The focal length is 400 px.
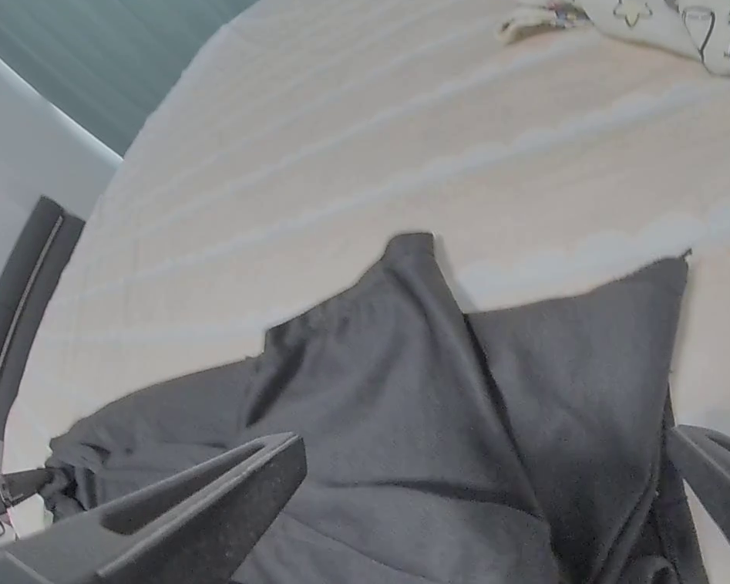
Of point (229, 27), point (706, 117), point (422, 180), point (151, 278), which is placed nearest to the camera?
point (706, 117)

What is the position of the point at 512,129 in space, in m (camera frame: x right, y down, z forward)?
(0.080, -0.091, 0.201)

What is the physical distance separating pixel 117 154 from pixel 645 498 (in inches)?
116.51

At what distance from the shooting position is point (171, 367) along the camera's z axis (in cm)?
33.8

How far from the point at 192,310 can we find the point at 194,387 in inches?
3.51

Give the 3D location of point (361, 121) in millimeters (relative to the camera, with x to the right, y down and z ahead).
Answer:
(-7, -135, 306)

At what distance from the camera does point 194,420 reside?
0.270m

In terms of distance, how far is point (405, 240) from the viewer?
0.206m

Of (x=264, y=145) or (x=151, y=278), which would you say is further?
(x=151, y=278)

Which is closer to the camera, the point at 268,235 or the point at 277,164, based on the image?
the point at 268,235

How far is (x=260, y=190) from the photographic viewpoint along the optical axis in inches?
14.31

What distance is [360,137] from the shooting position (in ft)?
0.969

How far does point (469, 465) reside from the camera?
0.135m

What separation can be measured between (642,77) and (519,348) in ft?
0.526

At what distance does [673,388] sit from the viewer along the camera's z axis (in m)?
0.110

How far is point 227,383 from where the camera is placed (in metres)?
0.260

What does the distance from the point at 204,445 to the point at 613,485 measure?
0.219 m

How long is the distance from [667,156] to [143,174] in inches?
33.62

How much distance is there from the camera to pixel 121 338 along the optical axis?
446mm

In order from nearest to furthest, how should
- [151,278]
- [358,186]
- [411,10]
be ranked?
1. [358,186]
2. [411,10]
3. [151,278]

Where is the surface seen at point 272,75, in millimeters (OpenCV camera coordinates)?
(-144, -298, 527)

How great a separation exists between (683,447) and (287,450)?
0.093m
